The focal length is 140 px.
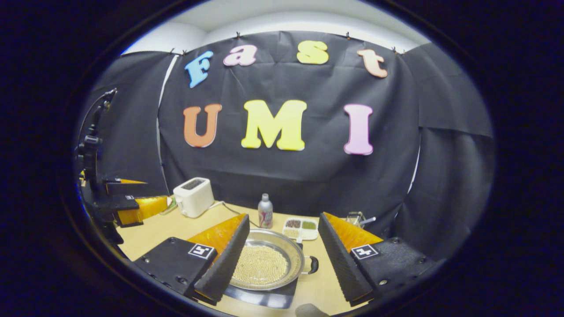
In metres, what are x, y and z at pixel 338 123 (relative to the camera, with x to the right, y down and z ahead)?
(0.285, -0.226, 0.668)

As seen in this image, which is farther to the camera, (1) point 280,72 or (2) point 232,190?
(2) point 232,190

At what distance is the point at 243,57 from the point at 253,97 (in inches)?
15.60

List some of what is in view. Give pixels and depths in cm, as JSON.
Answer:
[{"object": "slim metal bottle", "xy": [265, 211], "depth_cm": 55.4}, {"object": "wooden desk", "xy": [176, 226], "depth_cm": 45.5}, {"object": "pot", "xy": [264, 263], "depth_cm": 33.2}]

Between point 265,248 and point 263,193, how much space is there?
0.449 meters

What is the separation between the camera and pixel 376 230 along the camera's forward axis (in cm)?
71.2

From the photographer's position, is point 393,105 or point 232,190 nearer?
point 393,105

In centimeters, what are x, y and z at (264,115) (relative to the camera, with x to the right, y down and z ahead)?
(-10.2, -28.9, 73.5)

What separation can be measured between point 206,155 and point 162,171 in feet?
1.673

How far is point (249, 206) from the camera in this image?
2.861 ft

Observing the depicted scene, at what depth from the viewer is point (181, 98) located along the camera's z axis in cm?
77.0

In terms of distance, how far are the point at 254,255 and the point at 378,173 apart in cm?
73.6

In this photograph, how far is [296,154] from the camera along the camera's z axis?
75.1 centimetres

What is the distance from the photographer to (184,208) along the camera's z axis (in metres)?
0.536

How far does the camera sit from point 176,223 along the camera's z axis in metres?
0.480

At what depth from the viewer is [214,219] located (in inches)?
23.79

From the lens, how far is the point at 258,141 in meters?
0.770

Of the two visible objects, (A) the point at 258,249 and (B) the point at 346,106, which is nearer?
(A) the point at 258,249
